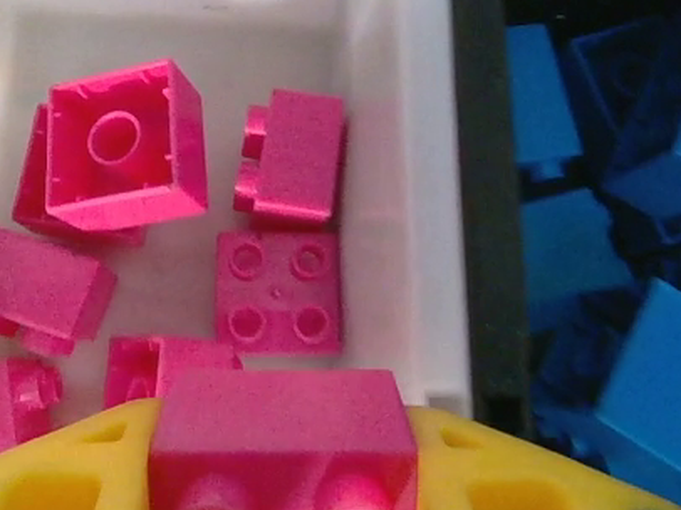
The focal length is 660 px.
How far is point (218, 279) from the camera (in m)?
0.17
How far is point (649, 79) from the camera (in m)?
0.18
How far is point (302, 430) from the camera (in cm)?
7.1
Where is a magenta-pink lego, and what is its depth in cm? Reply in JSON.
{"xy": [277, 457], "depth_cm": 6.8}
